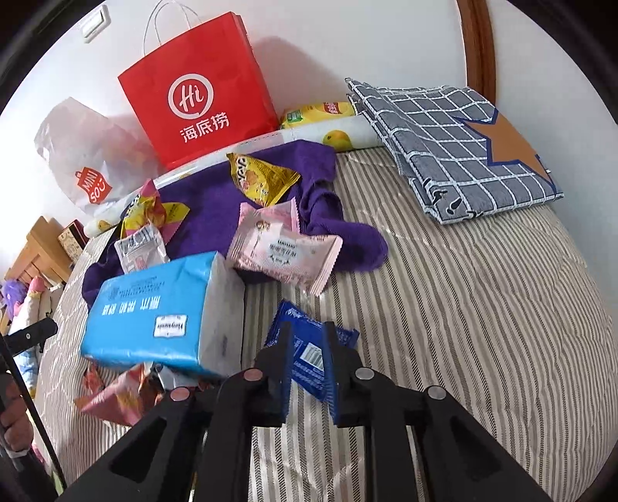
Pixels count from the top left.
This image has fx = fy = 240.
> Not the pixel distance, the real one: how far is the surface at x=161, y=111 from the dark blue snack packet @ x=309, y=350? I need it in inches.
17.0 inches.
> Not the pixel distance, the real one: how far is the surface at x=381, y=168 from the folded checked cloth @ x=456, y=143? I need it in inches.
4.6 inches.
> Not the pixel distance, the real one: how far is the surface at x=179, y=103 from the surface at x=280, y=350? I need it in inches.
16.2 inches.
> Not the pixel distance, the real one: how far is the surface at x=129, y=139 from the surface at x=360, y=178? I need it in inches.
18.1 inches.
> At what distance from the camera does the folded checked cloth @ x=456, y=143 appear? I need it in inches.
9.4 inches.
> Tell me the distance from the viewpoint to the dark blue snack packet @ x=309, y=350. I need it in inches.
6.0 inches.
